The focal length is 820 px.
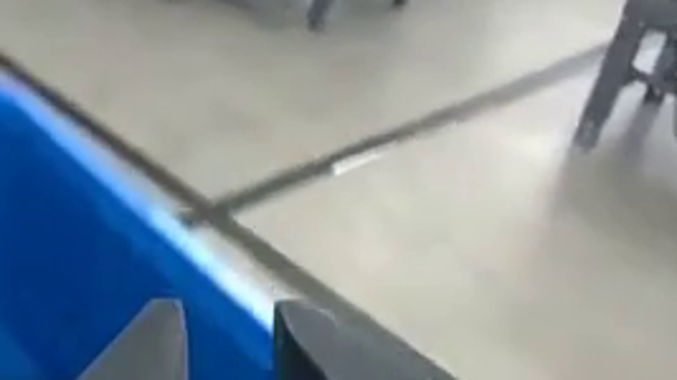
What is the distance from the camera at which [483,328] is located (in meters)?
2.210

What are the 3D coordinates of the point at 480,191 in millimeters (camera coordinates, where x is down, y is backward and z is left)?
(3, -2803, -438)

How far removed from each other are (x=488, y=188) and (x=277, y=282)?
3.050 feet

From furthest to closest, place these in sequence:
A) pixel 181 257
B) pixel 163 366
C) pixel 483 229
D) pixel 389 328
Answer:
pixel 483 229 > pixel 389 328 > pixel 181 257 > pixel 163 366

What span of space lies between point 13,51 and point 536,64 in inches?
86.10

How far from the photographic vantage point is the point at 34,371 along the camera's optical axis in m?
0.561

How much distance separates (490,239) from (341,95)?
90.7 cm

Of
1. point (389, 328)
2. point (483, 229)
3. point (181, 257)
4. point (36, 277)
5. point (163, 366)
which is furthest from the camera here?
point (483, 229)

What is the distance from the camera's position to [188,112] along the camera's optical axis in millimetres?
2860

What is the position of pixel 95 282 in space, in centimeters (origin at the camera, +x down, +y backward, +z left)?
(5.5, -47.8, 14.5)

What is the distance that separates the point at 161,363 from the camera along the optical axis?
0.270 ft

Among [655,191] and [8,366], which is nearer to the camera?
[8,366]

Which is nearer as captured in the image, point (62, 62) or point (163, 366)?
point (163, 366)

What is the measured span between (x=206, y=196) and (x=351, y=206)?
44.7 centimetres

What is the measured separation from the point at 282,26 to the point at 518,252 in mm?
1621

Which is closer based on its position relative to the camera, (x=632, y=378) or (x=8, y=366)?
(x=8, y=366)

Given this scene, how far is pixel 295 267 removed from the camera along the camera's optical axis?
225.8 centimetres

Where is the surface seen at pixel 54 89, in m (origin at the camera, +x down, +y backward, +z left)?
(-0.357, -2.804, 1.000)

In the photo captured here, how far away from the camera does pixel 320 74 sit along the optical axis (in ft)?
10.812

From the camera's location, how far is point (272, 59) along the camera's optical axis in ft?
11.018

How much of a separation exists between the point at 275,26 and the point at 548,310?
186.5cm

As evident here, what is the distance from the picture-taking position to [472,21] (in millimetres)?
4097

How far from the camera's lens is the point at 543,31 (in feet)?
13.478
